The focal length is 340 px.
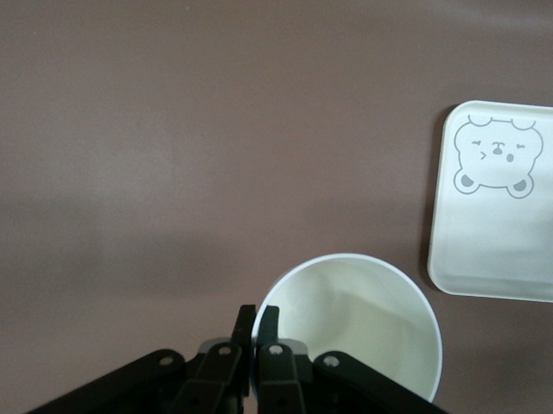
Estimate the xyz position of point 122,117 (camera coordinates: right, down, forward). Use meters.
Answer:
(-0.180, -0.107, 0.382)

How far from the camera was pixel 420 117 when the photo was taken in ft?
1.252

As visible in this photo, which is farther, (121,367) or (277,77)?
(277,77)

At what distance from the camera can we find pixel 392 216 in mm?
389

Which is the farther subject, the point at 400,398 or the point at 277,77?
the point at 277,77

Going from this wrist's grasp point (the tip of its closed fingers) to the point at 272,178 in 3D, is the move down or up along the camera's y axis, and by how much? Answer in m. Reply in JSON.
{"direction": "up", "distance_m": 0.100}

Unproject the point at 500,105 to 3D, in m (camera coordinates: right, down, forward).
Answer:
(0.250, -0.119, 0.375)

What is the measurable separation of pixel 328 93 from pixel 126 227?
28.1 cm

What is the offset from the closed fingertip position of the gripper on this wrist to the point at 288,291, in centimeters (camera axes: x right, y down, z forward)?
(1.6, -1.2, 4.3)

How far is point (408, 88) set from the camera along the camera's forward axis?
380 mm

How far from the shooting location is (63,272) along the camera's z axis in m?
0.395

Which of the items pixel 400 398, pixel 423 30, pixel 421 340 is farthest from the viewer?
pixel 423 30

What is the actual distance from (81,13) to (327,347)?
0.431m

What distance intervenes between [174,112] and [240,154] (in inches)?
3.51

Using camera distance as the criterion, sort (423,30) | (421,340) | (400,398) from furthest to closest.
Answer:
1. (423,30)
2. (421,340)
3. (400,398)

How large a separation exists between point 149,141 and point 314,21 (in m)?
0.231

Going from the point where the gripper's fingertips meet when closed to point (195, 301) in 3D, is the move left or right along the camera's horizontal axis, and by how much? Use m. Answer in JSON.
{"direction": "left", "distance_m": 0.089}

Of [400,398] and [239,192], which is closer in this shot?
[400,398]

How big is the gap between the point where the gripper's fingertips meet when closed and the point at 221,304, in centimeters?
24.5

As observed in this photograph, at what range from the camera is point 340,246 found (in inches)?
15.42

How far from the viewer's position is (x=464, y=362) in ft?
1.314

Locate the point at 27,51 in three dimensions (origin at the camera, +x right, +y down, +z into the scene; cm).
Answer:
(-28.6, -18.1, 37.7)

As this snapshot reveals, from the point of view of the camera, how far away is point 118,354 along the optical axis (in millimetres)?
401

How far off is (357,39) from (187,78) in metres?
0.197

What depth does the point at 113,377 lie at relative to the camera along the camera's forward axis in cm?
10.2

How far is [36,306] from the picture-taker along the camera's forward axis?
0.398m

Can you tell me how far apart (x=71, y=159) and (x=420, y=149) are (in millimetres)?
404
